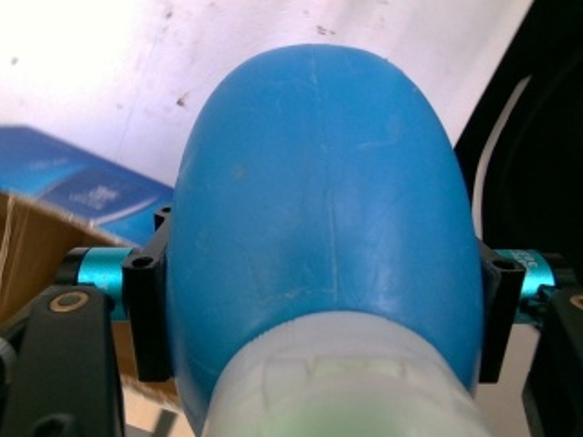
Depth to the surface at (173, 90), please.
A) 57.1 cm B) 22.9 cm C) 90.1 cm D) 36.2 cm
D
Is the surface at (445, 102) further away from the camera than the surface at (252, 286)?
A) Yes B) No
A
Looking at this photo, what's the depth of the surface at (10, 286)?
A) 46.0 cm B) 12.8 cm C) 24.3 cm
C
